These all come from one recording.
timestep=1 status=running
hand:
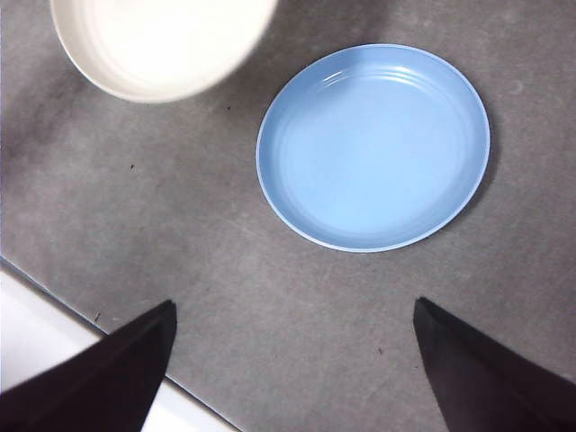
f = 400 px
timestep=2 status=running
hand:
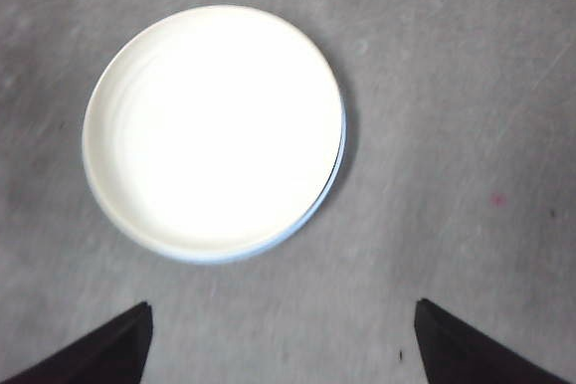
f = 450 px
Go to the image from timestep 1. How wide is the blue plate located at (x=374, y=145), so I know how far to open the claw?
19.8 cm.
